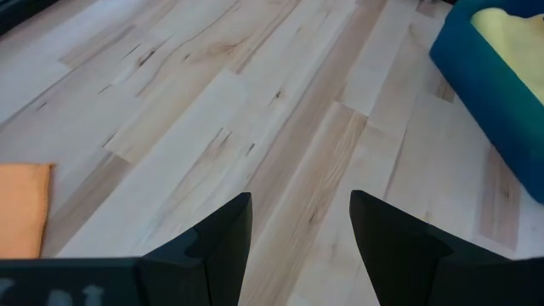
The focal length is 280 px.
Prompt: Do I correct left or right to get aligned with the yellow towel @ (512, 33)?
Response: right

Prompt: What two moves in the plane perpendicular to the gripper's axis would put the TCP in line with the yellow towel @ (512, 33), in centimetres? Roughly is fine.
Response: right by 28, up by 8

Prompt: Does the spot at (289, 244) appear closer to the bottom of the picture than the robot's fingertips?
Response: yes

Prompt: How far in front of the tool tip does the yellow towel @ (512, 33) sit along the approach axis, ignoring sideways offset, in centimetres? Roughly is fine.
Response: 27

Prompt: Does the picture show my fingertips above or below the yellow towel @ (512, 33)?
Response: below

